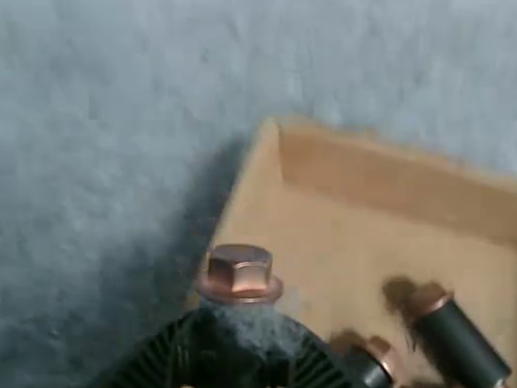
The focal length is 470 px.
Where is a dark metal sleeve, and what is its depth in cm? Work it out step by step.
Position in the image: (462, 352)
Opposite edges: (439, 367), (480, 332)
Span in pixels = sqrt((480 - 439)^2 + (367 - 332)^2) = 54 px
True span ≈ 2.1 cm
Distance from the camera = focal length * true span / span in pixels = 470 * 2.1 / 54 = 18.3 cm
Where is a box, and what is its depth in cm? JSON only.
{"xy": [355, 214], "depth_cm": 22.0}
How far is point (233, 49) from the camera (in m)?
0.271
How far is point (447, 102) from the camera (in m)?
0.257
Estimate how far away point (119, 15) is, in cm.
28.2
